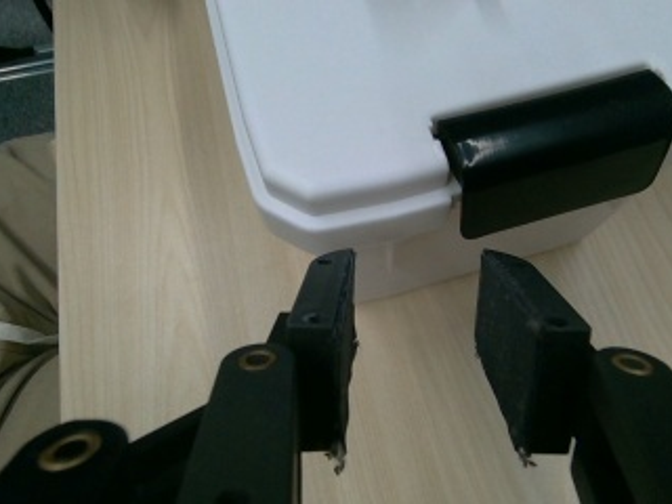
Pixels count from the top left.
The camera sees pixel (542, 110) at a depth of 0.127m.
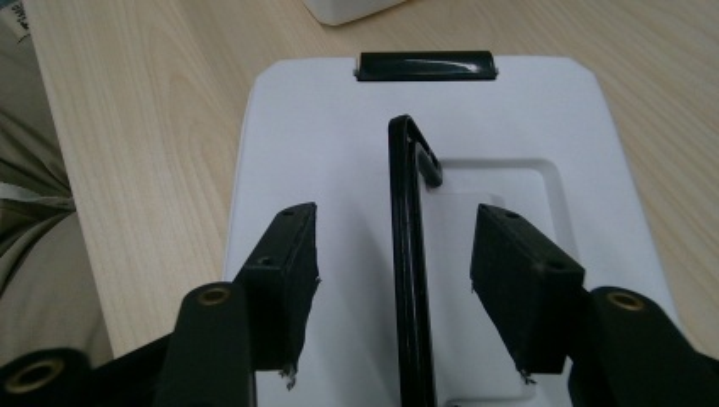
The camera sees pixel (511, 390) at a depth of 0.127m.
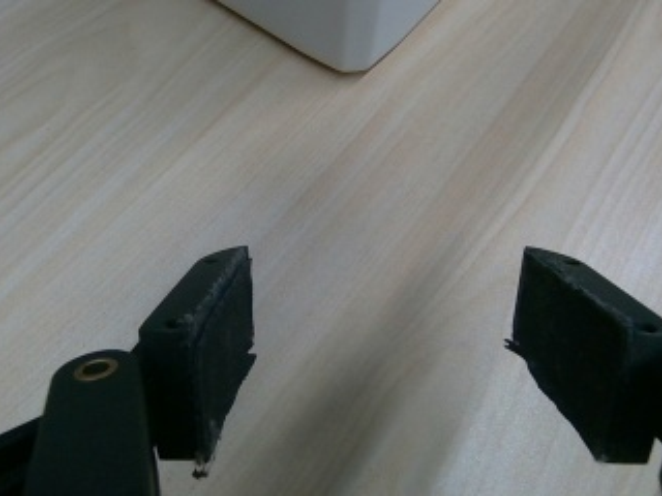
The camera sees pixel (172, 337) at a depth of 0.068m.
